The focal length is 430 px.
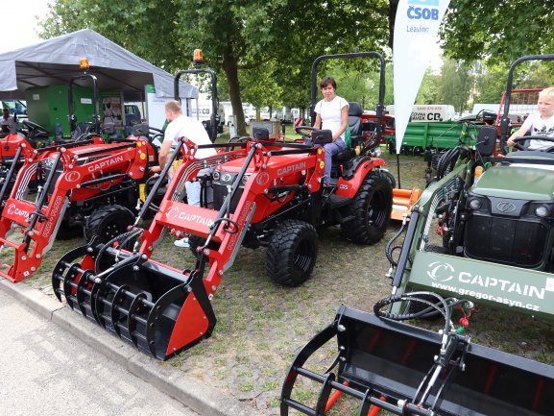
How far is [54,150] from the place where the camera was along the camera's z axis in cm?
570

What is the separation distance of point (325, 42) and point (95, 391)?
12.9m

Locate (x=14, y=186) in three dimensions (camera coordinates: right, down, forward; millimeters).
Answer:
(-3248, -262, 5291)

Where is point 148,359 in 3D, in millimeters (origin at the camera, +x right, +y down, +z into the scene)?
(-947, 1116, 3147)

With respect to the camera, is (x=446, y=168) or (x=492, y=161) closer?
(x=492, y=161)

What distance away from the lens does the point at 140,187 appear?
6.05 m

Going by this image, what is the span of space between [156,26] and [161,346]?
1243 centimetres

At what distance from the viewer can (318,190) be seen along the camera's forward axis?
4659 mm

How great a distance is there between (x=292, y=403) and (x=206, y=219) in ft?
6.12

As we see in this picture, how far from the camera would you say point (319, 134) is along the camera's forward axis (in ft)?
14.3

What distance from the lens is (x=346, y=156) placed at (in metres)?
5.42

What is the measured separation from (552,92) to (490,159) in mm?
1028

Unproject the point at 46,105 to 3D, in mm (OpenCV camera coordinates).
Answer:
(-6140, -2738, 11380)

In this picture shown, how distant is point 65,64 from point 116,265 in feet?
27.1

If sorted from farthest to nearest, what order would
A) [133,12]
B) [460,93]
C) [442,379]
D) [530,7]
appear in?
[460,93] > [133,12] > [530,7] > [442,379]

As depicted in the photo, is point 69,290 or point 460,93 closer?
point 69,290

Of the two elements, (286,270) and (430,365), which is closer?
(430,365)

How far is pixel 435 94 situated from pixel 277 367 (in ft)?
169

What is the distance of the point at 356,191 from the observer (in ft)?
17.0

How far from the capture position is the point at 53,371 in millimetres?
3173

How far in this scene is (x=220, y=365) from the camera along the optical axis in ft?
10.1

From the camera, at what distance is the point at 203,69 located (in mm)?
5674

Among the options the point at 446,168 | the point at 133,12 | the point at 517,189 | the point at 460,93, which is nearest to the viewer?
the point at 517,189
